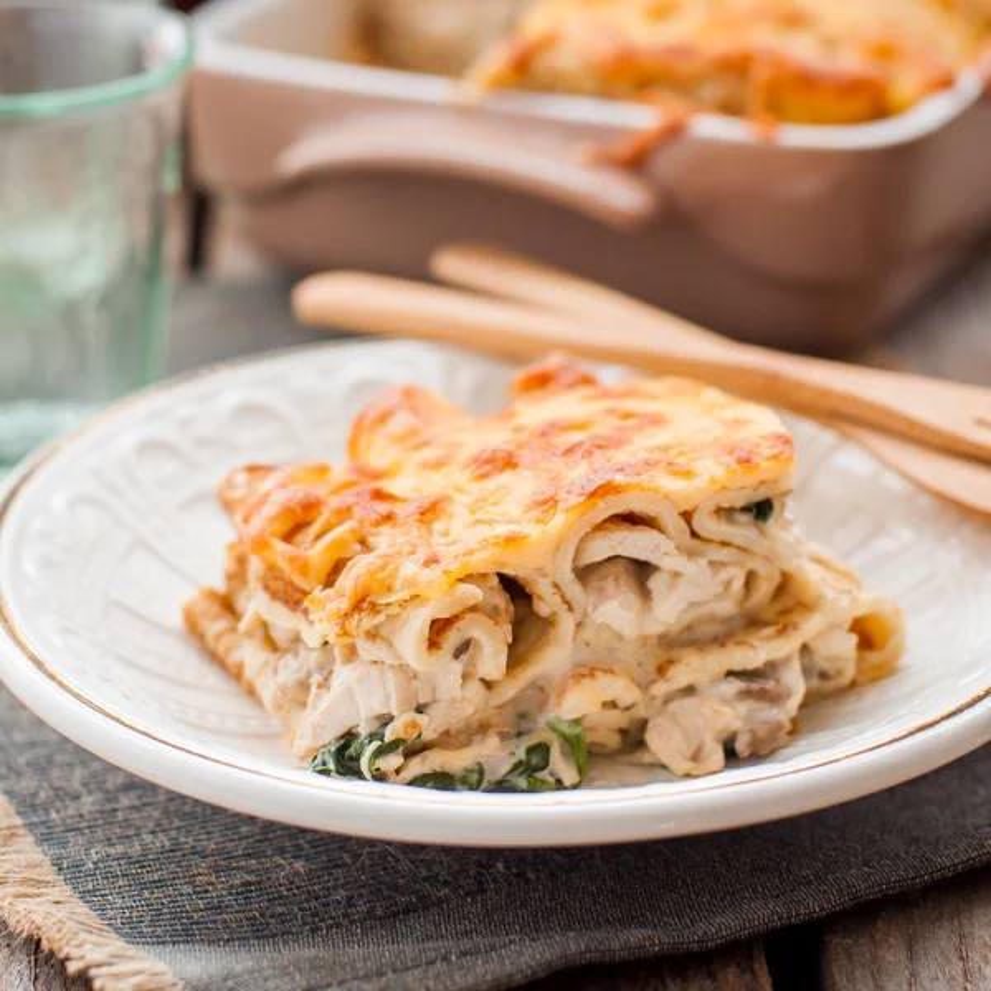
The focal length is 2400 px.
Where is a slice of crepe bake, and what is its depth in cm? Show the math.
Location: (537, 587)
Opposite edges: (185, 606), (889, 602)
Span in the image = √((889 − 185)² + (606 − 602)²) = 704 px
Physical span ≈ 12.7 cm
Distance from the camera = focal length × physical span / span in the image = 2400 × 12.7 / 704 = 43.3 cm
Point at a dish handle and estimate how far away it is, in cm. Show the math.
Location: (474, 161)
Opposite edges: (286, 147), (659, 194)
Span in the image = √((659 − 286)² + (194 − 147)²) = 376 px
Physical span ≈ 10.2 cm
Distance from the camera = focal length × physical span / span in the image = 2400 × 10.2 / 376 = 65.1 cm
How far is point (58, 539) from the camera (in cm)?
47.7
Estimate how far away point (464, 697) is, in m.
0.420
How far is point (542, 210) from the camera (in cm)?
66.0
